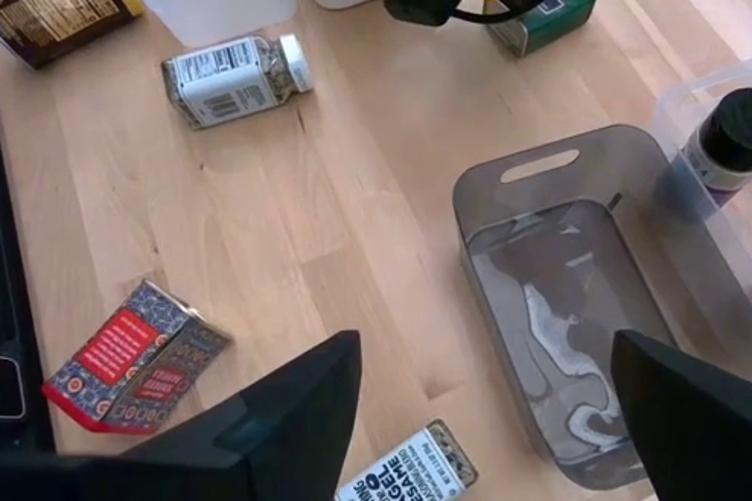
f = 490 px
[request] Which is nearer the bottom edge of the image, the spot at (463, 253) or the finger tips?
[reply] the finger tips
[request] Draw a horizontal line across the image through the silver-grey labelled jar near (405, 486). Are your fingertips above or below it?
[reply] above
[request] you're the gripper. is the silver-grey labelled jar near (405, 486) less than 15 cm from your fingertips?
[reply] no
